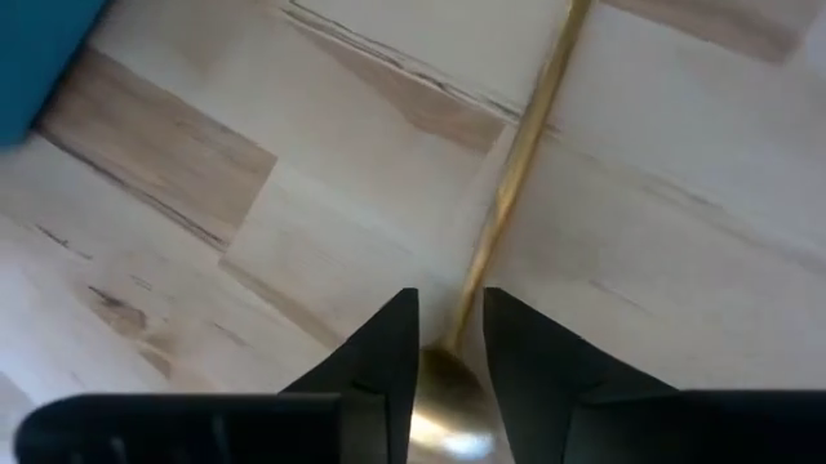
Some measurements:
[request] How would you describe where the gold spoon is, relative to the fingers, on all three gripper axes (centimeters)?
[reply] 0.0 cm left, 3.1 cm down and 0.8 cm back
